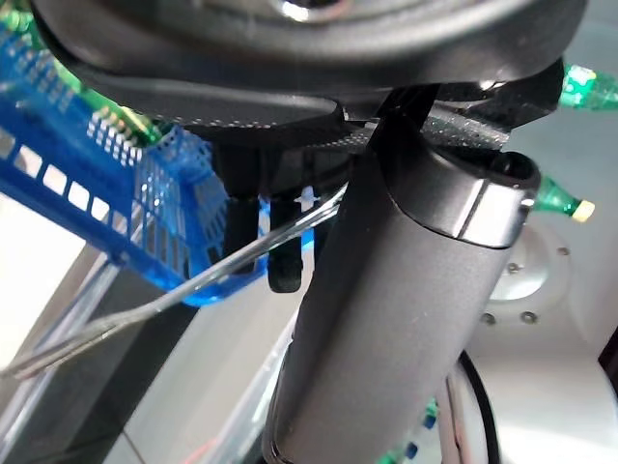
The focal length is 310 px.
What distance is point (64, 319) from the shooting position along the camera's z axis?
715 mm

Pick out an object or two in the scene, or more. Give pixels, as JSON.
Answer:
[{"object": "thin metal wire handle", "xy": [175, 295]}]

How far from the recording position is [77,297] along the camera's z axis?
2.365ft

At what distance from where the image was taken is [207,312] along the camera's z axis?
3.016 ft

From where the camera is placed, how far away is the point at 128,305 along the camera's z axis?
752 mm

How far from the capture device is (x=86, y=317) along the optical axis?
2.263ft
